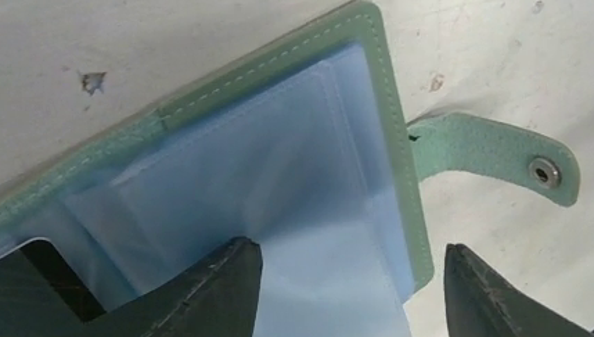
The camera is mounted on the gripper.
<question>Where along the depth axis is pixel (x=14, y=329), counting from the camera?
A: 1.4 in
B: 5.1 in
C: 2.6 in</question>
<answer>B</answer>
<question>Depth estimate for pixel (x=279, y=143), please.
A: 5.7 in
B: 10.1 in</question>
<answer>A</answer>
<question>quick q: pixel (x=20, y=296) under 7 in from the cam?
A: No
B: Yes</question>
<answer>B</answer>
<question>the camera and pixel (x=218, y=142) less than 3 in apart?
A: No
B: Yes</question>
<answer>A</answer>
